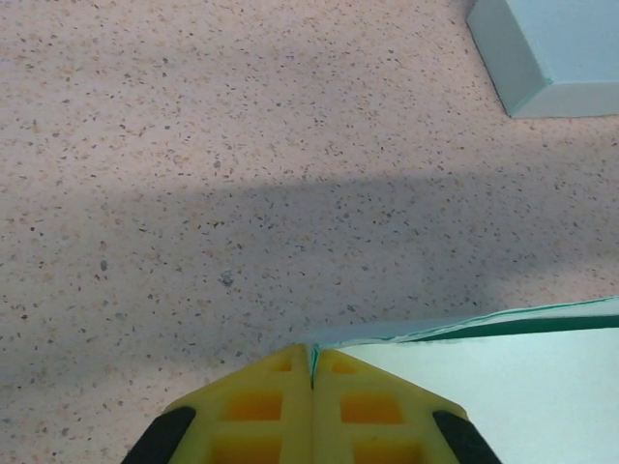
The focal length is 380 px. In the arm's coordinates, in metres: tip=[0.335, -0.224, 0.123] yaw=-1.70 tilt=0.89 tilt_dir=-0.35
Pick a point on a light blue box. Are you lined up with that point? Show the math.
Light blue box: pixel (548, 52)
Spot straight below the gripper: (259, 376)
Gap right in the image ≈ 0.193 m
Gap up in the image ≈ 0.224 m
Image right, in the arm's axes = (cos(yaw), sin(yaw)) = (cos(-1.70), sin(-1.70)) = (-0.129, -0.992)
Image up, in the arm's axes = (-sin(yaw), cos(yaw)) = (0.992, -0.129)
Move = gap right × image right + gap up × image up = 0.193 × (-0.129, -0.992) + 0.224 × (0.992, -0.129) = (0.197, -0.220) m
Target = tip + move = (0.335, -0.224) + (0.197, -0.220) = (0.532, -0.444) m
Distance to move = √(0.197² + (-0.220)²) = 0.295 m
Lined up (within 0.02 m)? 0.295 ≥ 0.02, so no
